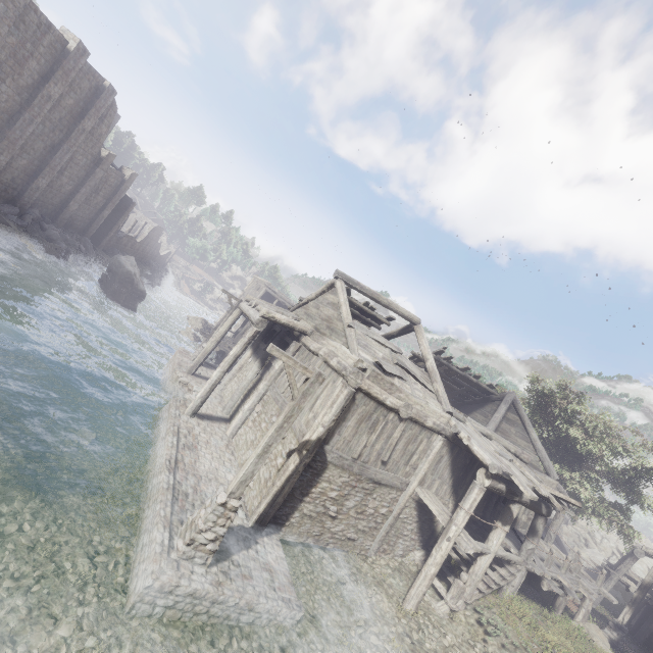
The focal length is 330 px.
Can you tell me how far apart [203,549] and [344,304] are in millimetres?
8983

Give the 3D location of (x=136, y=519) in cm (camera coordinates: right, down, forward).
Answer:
(-494, 502, 848)

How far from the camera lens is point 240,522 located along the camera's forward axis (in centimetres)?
953

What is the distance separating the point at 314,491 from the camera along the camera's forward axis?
10680 millimetres

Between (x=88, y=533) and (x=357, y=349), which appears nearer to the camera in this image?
(x=88, y=533)

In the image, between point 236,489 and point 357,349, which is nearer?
point 236,489

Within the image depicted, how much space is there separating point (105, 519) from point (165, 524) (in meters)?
1.63

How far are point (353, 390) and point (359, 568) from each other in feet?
21.3

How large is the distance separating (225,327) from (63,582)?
1246cm

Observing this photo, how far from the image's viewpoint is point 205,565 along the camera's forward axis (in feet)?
24.4

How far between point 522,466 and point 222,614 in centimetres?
1128

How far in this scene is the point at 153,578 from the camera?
636cm

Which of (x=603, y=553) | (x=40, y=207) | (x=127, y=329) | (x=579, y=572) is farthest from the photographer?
(x=603, y=553)

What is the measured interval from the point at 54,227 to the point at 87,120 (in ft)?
30.7

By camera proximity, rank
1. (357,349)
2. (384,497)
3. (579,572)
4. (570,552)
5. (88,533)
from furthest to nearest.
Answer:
(570,552), (579,572), (384,497), (357,349), (88,533)

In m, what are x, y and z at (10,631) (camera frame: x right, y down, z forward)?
(-4.94, 4.77, 5.11)

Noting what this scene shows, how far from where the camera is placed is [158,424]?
1273 cm

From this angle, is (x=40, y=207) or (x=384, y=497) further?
(x=40, y=207)

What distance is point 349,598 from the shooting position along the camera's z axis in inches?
386

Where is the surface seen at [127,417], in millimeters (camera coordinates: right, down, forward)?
(-7780, 3562, 12734)

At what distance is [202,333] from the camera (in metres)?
27.5

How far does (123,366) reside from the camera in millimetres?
17000

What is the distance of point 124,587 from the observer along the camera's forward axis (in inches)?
265
